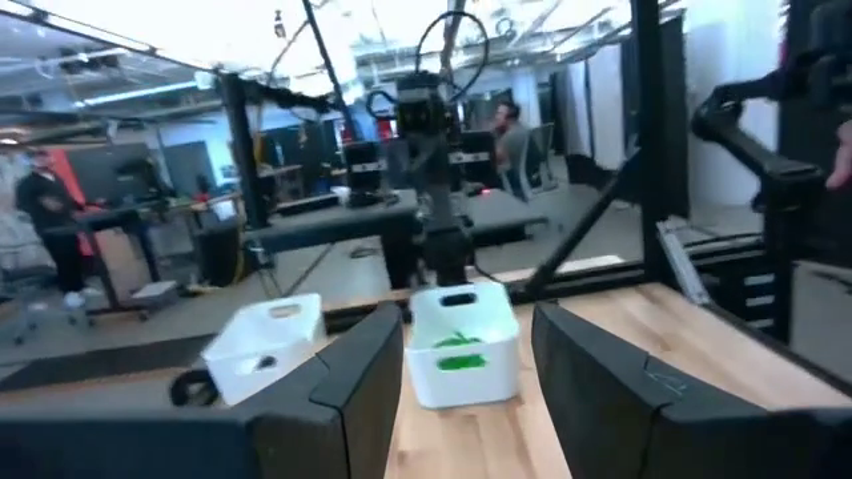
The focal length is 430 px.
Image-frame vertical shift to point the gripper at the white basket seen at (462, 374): down
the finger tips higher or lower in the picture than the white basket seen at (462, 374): higher
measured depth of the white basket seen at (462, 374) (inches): 19.5
